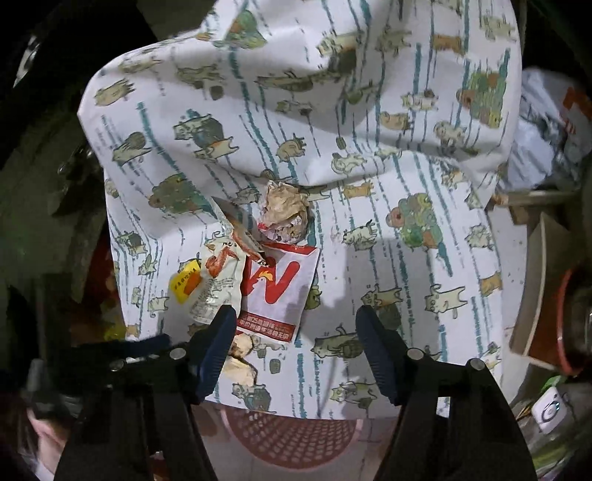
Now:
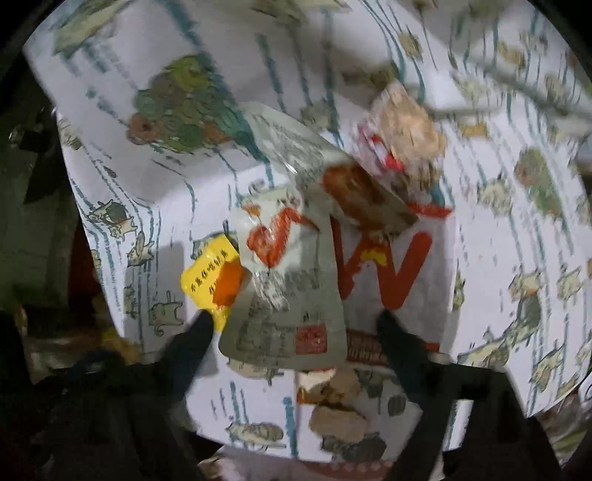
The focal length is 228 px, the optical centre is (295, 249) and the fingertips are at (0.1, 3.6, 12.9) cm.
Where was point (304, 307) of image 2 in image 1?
[224, 296]
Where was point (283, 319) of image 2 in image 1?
[214, 301]
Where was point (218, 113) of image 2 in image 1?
[192, 196]
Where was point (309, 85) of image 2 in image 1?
[237, 181]
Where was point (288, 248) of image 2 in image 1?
[222, 268]
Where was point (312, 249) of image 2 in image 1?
[232, 268]
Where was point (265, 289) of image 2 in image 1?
[209, 287]
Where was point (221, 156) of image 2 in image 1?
[197, 216]
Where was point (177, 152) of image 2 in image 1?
[173, 213]
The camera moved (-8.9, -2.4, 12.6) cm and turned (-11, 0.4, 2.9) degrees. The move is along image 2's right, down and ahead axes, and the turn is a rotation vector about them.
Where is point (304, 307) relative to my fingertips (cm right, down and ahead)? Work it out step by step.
Same point in image 1: (224, 296)
Lens distortion: too large to triangulate
Estimated depth ~ 13.2 cm
Right of the camera = (x - centre x) * depth / focal length = (304 - 295) * 13.2 / 228 = 0.5 cm
Down from the camera = (y - centre y) * depth / focal length = (307 - 249) * 13.2 / 228 = 3.4 cm
Offset = (right, down, depth) - fingertips = (0.5, 3.4, 13.2) - (0.1, 3.6, 12.9) = (0.4, -0.2, 0.3) cm
Is that point where the fingertips would close? yes
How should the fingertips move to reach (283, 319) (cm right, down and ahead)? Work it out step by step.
Same point in image 1: (214, 301)
Lens distortion: too large to triangulate
Estimated depth ~ 13.2 cm
Right of the camera = (x - centre x) * depth / focal length = (283 - 295) * 13.2 / 228 = -0.7 cm
Down from the camera = (y - centre y) * depth / focal length = (319 - 249) * 13.2 / 228 = 4.1 cm
Offset = (right, down, depth) - fingertips = (-0.7, 4.1, 13.2) - (0.1, 3.6, 12.9) = (-0.8, 0.5, 0.3) cm
Is that point where the fingertips would close? yes
